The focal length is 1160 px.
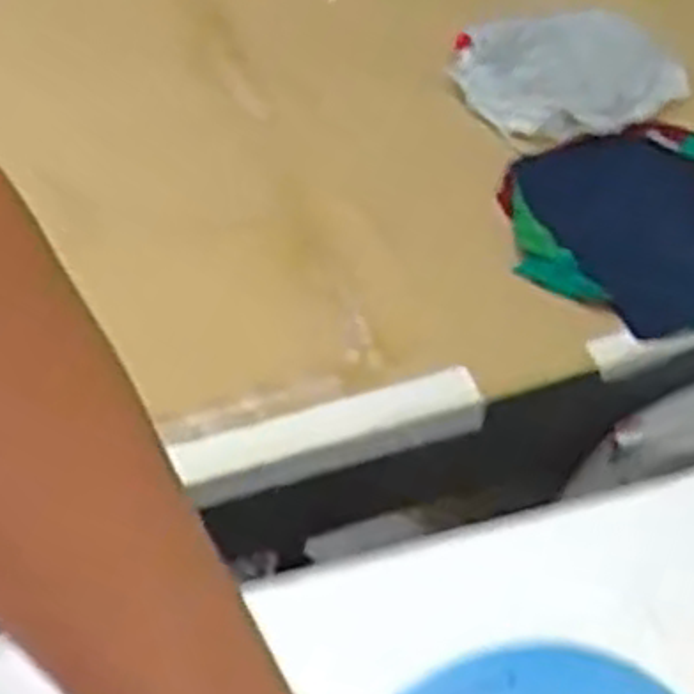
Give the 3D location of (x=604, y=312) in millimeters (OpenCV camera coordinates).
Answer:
(140, -19, 633)

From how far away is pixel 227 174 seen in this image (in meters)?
0.76

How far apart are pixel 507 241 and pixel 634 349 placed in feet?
0.36

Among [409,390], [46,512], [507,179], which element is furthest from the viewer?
[507,179]

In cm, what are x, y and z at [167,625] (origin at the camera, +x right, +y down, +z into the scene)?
(-4.7, 7.3, 30.5)

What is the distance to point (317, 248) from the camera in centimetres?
70.0

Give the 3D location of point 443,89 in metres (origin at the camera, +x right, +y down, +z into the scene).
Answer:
(0.064, -0.171, 0.769)

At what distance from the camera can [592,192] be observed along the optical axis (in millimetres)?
700

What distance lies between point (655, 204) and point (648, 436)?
15.3cm

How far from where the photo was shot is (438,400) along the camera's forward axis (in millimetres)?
598

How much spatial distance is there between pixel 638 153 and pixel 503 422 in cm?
23.5

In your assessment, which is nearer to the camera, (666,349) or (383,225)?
(666,349)

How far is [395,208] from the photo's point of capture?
71.2cm

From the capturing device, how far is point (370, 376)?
605 millimetres

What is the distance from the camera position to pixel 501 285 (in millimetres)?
669

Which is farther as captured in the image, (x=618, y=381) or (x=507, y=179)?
(x=507, y=179)

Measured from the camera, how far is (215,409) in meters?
0.60

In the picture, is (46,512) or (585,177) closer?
(46,512)

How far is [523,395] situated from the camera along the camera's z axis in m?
0.61

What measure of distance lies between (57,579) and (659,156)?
550 millimetres

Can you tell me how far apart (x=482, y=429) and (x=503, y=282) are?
10.4 cm

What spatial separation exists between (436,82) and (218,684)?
549mm

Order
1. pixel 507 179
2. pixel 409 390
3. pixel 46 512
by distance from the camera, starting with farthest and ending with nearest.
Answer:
pixel 507 179
pixel 409 390
pixel 46 512
